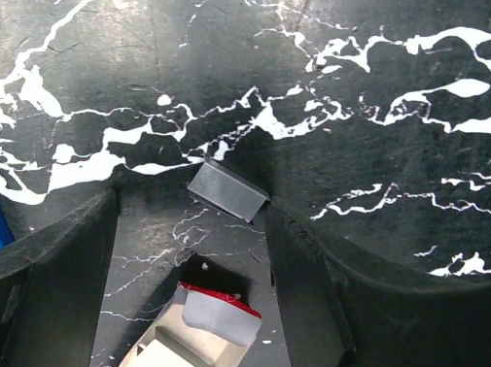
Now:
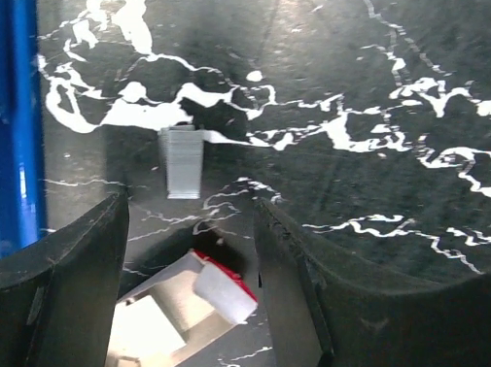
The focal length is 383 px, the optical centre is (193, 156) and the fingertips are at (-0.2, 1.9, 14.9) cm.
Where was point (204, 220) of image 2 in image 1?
[180, 250]
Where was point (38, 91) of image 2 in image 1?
out of view
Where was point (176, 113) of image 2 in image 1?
[109, 158]
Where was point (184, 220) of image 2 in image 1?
[161, 256]
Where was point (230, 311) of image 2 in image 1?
[237, 334]
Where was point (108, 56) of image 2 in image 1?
[29, 130]
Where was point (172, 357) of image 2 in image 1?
out of view
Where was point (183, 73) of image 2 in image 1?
[99, 121]
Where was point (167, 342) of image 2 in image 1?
out of view
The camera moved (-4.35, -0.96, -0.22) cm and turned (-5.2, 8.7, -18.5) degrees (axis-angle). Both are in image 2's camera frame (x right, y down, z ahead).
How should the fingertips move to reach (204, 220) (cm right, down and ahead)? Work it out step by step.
Match in image 1: (180, 250)
Lens distortion: small
Corrected for the turn = (180, 250) rotated by (5.2, -8.7, 18.5) degrees = (99, 198)
Parallax in x = 99 - 204 = -105 px
Pixels from centre = 99 - 193 = -94 px
Depth = (focal length · move right - pixels from centre · move ahead) / parallax = (383 · (-4.35) - (-94) · (-0.22)) / (-105) = (-1666.05 - 20.68) / (-105) = -1686.73 / (-105) = 16.1 cm
Right of the camera = (x - centre x) · depth / focal length = (204 - 193) · 16.1 / 383 = 0.5 cm
Down from the camera = (y - centre y) · depth / focal length = (220 - 156) · 16.1 / 383 = 2.7 cm
Offset = (right, down, depth) - fingertips = (0.5, 2.7, 16.1) - (-0.2, 1.9, 14.9) = (0.7, 0.8, 1.2) cm
Is that point where the fingertips would close? maybe
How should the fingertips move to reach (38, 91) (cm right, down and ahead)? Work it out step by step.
Match in image 1: out of view, so can't triangulate
Depth by eye ≈ 13.4 cm
Right of the camera = (x - centre x) · depth / focal length = (38 - 193) · 13.4 / 383 = -5.4 cm
Down from the camera = (y - centre y) · depth / focal length = (91 - 156) · 13.4 / 383 = -2.3 cm
Offset = (right, down, depth) - fingertips = (-5.4, -2.3, 13.4) - (-0.2, 1.9, 14.9) = (-5.2, -4.2, -1.5) cm
Is that point where the fingertips would close? no
